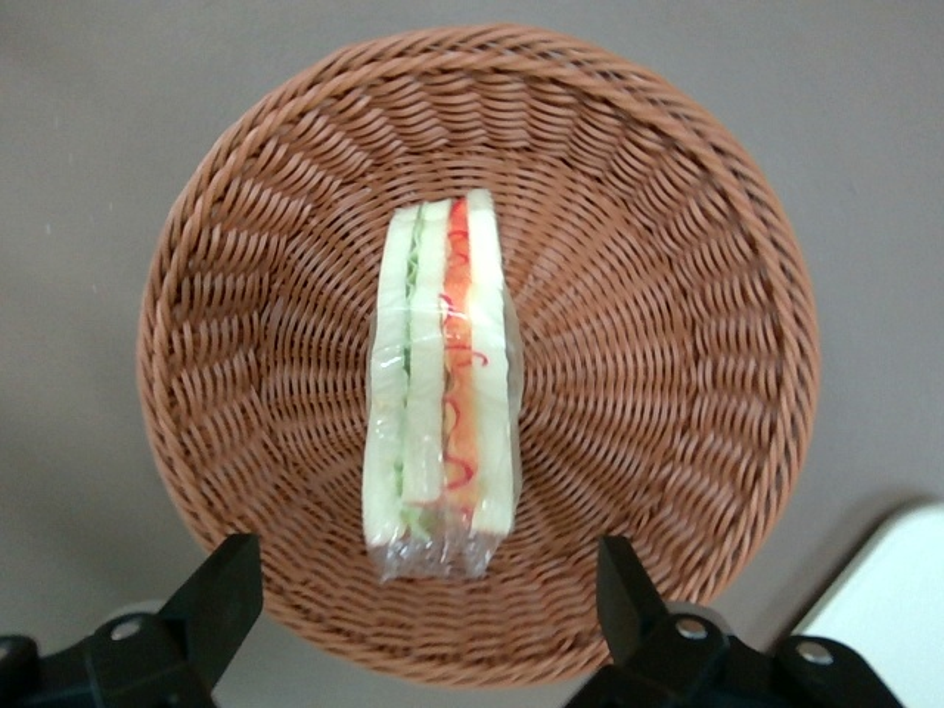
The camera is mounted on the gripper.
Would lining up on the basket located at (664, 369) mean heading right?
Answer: Yes
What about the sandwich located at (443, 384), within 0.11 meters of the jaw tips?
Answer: Yes
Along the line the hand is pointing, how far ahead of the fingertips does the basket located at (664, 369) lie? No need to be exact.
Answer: 5 inches
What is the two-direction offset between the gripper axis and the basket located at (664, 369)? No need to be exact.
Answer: Right 4 inches; up 1 inch
